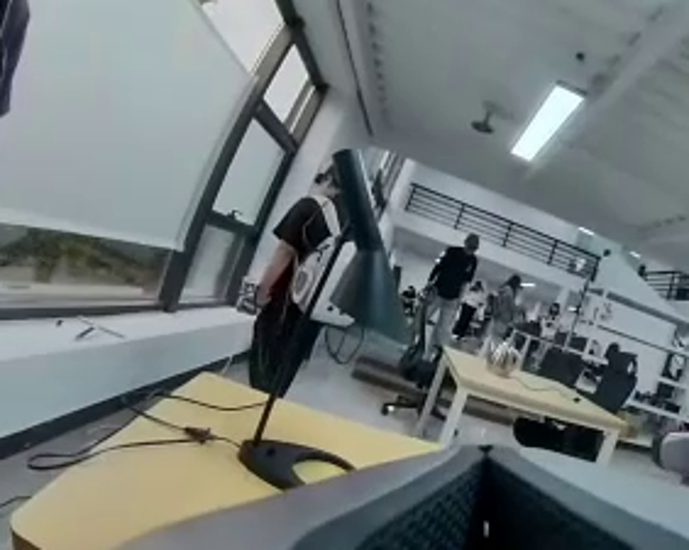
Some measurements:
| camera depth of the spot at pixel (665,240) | 324 cm |
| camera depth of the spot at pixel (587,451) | 173 cm |
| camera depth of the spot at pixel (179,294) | 255 cm |
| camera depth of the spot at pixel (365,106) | 370 cm |
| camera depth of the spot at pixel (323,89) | 340 cm |
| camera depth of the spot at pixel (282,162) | 333 cm |
